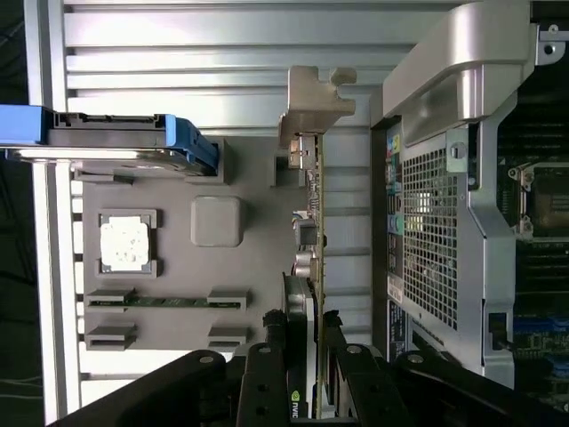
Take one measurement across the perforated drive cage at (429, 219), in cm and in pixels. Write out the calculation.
Real span ≈ 11.0 cm
Edge pixels: (429, 153), (429, 312)
Span in pixels = 312 − 153 = 159 px
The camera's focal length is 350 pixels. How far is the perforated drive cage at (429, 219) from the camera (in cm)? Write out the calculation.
Depth = focal length × real span ÷ span in pixels = 350 × 11.0 ÷ 159 = 24.2 cm
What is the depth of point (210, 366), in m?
0.096
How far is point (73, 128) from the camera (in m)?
0.185
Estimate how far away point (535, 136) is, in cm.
32.5
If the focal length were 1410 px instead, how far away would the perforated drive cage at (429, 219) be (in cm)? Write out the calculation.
Depth = focal length × real span ÷ span in pixels = 1410 × 11.0 ÷ 159 = 97.5 cm
